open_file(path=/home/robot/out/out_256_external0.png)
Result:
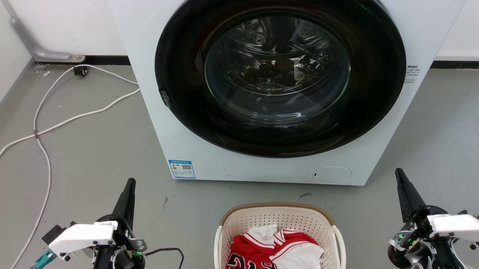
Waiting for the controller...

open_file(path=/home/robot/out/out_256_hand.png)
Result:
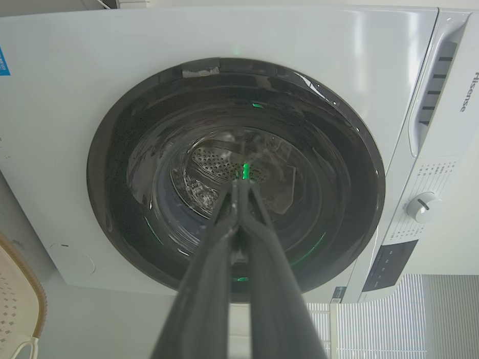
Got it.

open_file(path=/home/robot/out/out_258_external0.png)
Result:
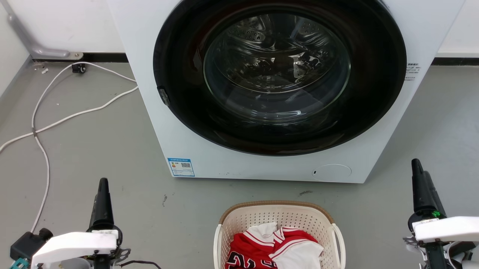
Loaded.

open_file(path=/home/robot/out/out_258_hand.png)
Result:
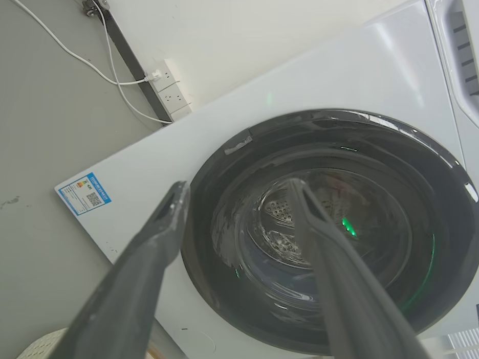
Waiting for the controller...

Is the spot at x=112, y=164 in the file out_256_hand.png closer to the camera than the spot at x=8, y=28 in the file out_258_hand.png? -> yes
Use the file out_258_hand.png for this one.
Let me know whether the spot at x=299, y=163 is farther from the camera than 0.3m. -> yes
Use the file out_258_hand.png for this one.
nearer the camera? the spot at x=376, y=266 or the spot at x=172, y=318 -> the spot at x=376, y=266
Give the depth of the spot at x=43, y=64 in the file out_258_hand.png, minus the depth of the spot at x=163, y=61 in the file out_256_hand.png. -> 0.307m
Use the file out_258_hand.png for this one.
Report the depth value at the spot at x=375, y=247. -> 0.476m
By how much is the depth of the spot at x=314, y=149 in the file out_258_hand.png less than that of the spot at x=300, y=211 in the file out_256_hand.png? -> 0.120m
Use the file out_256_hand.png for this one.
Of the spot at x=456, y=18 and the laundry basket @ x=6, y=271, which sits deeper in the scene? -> the laundry basket @ x=6, y=271
